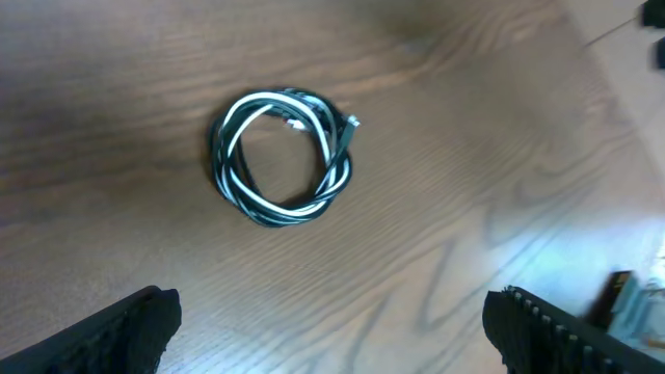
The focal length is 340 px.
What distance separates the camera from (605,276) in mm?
491

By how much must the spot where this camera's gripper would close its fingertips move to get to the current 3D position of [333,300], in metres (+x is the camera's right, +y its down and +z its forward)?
(-0.001, 0.063, 0.191)

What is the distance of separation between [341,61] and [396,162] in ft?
0.409

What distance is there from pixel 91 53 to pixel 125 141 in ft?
0.243

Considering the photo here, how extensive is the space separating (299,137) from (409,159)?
130 millimetres

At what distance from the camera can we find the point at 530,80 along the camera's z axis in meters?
0.549

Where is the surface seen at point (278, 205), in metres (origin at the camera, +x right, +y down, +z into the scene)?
(-0.048, 0.015, 0.288)

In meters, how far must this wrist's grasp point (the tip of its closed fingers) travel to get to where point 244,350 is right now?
0.184

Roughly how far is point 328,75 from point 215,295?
23.8cm

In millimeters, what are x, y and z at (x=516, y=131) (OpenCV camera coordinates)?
(264, -81, 488)

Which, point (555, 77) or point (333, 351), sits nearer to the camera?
point (333, 351)

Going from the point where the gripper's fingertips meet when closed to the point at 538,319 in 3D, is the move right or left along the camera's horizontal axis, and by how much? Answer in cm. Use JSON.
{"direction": "right", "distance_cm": 4.6}

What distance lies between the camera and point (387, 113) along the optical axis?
14.85 inches

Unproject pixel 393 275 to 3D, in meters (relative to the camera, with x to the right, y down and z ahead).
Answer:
(0.056, 0.084, 0.322)

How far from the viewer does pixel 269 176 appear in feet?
0.954

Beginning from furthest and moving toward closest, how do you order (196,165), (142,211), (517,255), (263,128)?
1. (517,255)
2. (263,128)
3. (196,165)
4. (142,211)

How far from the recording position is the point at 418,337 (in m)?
0.316

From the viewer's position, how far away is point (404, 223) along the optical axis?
345 mm

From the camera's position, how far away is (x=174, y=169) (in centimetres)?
25.6

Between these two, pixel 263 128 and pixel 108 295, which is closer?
pixel 108 295

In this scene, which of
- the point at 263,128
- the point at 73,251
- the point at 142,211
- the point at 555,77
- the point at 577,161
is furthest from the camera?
the point at 555,77

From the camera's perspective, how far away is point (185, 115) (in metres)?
0.271

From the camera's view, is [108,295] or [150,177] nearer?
[108,295]

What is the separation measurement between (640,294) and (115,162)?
2.194 ft

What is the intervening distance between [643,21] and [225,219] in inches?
13.39

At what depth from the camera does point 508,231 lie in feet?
1.372

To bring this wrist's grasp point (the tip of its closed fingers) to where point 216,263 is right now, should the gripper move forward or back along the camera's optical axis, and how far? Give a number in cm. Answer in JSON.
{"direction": "forward", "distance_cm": 15.7}
